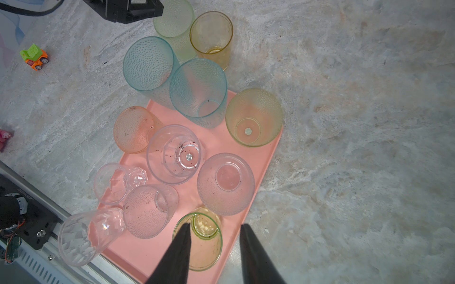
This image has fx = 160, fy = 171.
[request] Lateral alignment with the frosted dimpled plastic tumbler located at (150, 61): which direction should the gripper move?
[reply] left
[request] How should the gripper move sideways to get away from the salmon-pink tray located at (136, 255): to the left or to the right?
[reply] right
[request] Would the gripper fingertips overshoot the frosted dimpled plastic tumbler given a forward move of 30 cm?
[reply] yep
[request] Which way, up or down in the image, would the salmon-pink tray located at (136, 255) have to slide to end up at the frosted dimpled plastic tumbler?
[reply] up
